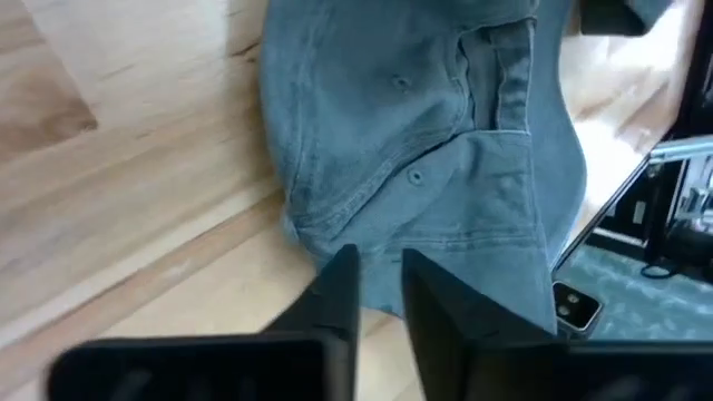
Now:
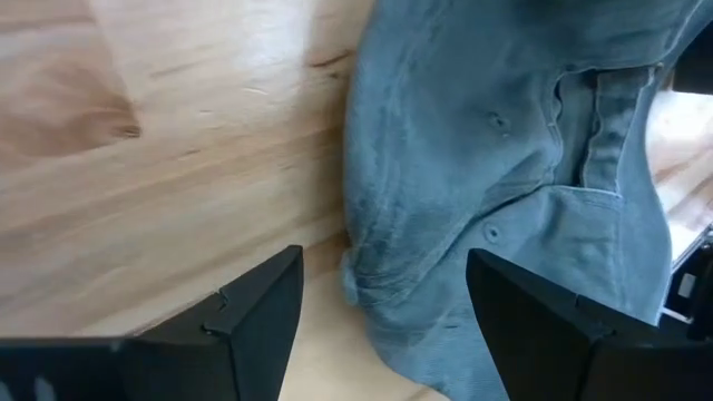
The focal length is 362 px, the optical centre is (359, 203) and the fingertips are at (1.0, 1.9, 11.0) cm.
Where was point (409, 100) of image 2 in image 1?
[318, 73]
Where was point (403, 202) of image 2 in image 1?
[318, 154]
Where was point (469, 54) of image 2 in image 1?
[366, 29]
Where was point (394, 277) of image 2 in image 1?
[323, 216]
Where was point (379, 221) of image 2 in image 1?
[300, 171]
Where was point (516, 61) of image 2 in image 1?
[415, 28]
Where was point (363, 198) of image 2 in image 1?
[285, 155]
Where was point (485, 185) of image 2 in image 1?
[394, 135]
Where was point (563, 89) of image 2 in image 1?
[466, 46]
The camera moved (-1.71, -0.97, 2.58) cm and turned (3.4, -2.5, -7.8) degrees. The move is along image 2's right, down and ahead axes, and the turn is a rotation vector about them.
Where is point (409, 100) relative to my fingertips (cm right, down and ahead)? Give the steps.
Match in image 1: (318, 73)
Lens distortion: small
Without the rotation = (318, 73) rotated by (-3.4, 2.5, 7.8) degrees = (351, 94)
Disparity in x = 351 - 409 = -58 px
Pixels from centre = 351 - 359 = -8 px
Depth = (focal length × move right - pixels from centre × move ahead) / disparity = (362 × (-1.71) - (-8) × 2.58) / (-58) = (-619.02 - (-20.64)) / (-58) = -598.38 / (-58) = 10.3 cm
Right of the camera = (x - centre x) × depth / focal length = (409 - 359) × 10.3 / 362 = 1.4 cm
Down from the camera = (y - centre y) × depth / focal length = (100 - 203) × 10.3 / 362 = -2.9 cm
Offset = (right, down, depth) - fingertips = (1.4, -2.9, 10.3) - (1.0, 1.9, 11.0) = (0.4, -4.8, -0.7) cm
Would the fingertips close on that exact spot? no
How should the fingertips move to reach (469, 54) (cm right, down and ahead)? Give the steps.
Match in image 1: (366, 29)
Lens distortion: small
Without the rotation = (366, 29) rotated by (-3.4, 2.5, 7.8) degrees = (403, 58)
Disparity in x = 403 - 469 = -66 px
Pixels from centre = 403 - 359 = 44 px
Depth = (focal length × move right - pixels from centre × move ahead) / disparity = (362 × (-1.71) - 44 × 2.58) / (-66) = (-619.02 - 113.52) / (-66) = -732.54 / (-66) = 11.1 cm
Right of the camera = (x - centre x) × depth / focal length = (469 - 359) × 11.1 / 362 = 3.4 cm
Down from the camera = (y - centre y) × depth / focal length = (54 - 203) × 11.1 / 362 = -4.6 cm
Offset = (right, down, depth) - fingertips = (3.4, -4.6, 11.1) - (1.0, 1.9, 11.0) = (2.4, -6.5, 0.1) cm
Would the fingertips close on that exact spot? no
